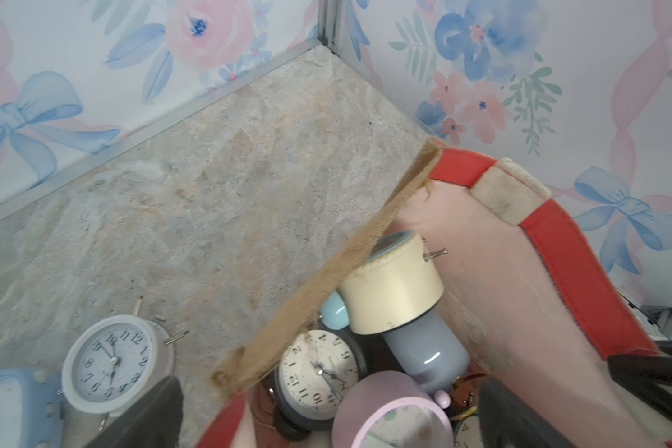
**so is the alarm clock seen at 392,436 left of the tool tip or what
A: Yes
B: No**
B

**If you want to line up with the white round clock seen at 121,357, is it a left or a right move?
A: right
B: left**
B

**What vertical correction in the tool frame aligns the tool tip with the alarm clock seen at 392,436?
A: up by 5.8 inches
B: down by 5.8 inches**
B

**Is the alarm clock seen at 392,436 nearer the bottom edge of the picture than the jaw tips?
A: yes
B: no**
A

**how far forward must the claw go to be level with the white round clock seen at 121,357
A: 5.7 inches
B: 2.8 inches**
A

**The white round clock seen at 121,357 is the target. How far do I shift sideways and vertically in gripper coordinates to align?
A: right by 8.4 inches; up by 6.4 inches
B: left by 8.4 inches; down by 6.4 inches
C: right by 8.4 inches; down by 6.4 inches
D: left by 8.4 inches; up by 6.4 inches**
B

